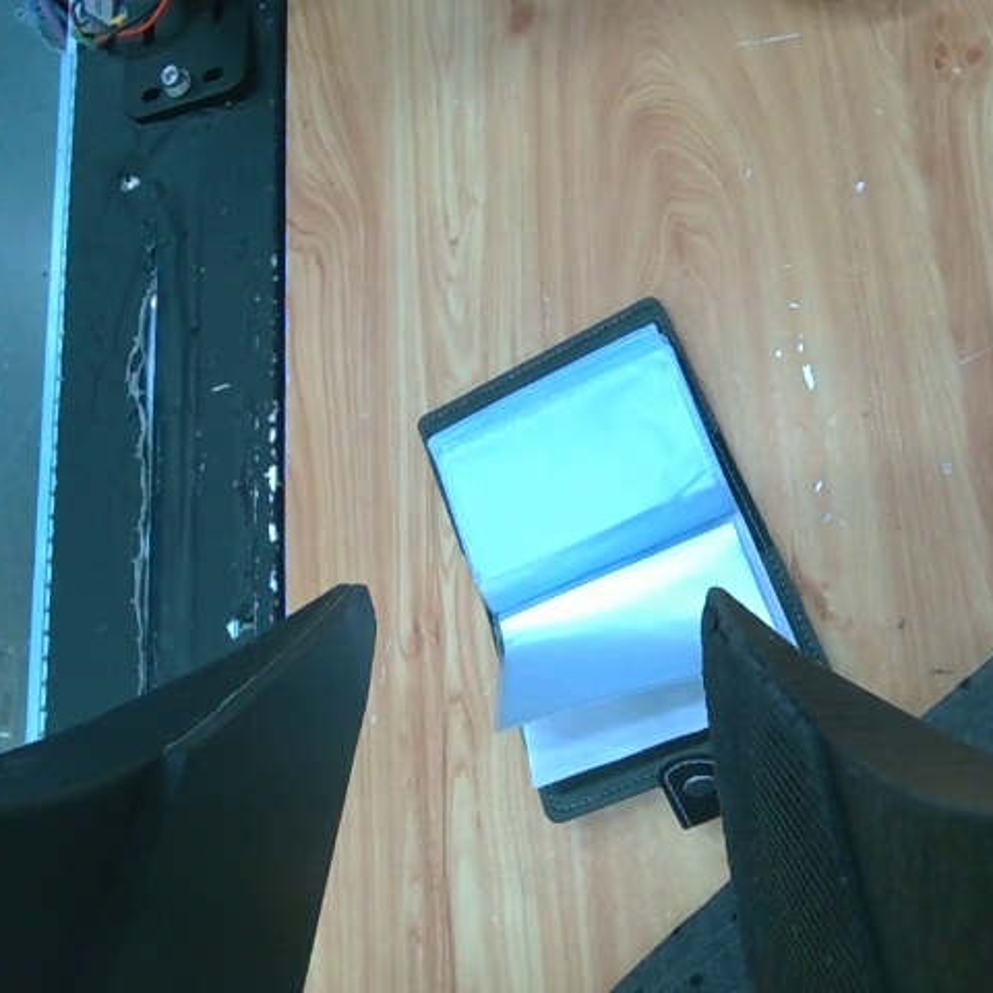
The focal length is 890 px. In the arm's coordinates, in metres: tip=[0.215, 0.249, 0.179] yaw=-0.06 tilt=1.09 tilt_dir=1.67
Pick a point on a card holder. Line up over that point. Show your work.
Card holder: at (605, 512)
Going straight down, the gripper lands at: (678, 640)
Error right in the image ≈ -0.026 m
Error up in the image ≈ 0.045 m
Image right, in the arm's axes = (cos(yaw), sin(yaw)) = (cos(-0.06), sin(-0.06)) = (0.998, -0.060)
Image up, in the arm's axes = (-sin(yaw), cos(yaw)) = (0.060, 0.998)
Move = error right × image right + error up × image up = -0.026 × (0.998, -0.060) + 0.045 × (0.060, 0.998) = (-0.023, 0.046) m
New position = tip + move = (0.215, 0.249) + (-0.023, 0.046) = (0.192, 0.295) m
Length of the move = √((-0.023)² + 0.046²) = 0.051 m
Lined up before moving (within 0.02 m)? 0.051 ≥ 0.02, so no
